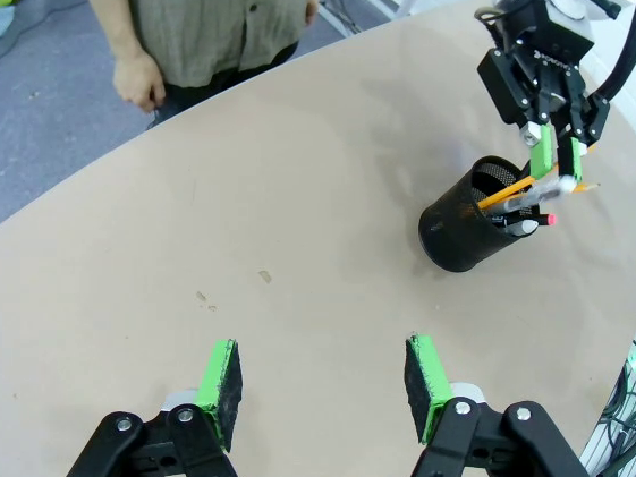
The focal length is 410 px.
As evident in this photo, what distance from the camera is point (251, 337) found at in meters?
0.34

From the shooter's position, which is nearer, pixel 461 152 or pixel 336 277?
pixel 336 277

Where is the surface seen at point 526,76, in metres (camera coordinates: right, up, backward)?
(0.164, 0.127, -0.276)

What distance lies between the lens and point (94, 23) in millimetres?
1529

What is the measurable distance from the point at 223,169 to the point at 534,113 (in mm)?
280

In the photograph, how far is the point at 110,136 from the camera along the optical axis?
1367mm

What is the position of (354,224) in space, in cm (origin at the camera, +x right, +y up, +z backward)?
(3.5, 1.3, -40.0)

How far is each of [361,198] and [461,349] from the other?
18.3 cm

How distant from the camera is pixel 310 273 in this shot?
370mm

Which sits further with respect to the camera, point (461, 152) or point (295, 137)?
point (461, 152)

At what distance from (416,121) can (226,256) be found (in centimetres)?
28.1

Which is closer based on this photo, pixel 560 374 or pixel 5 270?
pixel 5 270

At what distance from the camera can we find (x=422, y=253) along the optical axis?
40.9cm

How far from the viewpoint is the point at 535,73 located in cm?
27.8

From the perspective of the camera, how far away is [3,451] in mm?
238

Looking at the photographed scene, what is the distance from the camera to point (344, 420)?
32.8 centimetres

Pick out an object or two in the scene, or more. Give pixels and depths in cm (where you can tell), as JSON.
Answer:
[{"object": "yellow-orange pencil", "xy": [507, 193], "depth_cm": 32.0}, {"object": "black mesh pen holder", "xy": [468, 233]}, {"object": "dark pen", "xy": [516, 219], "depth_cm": 32.8}]

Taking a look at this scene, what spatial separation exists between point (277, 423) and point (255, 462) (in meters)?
0.04
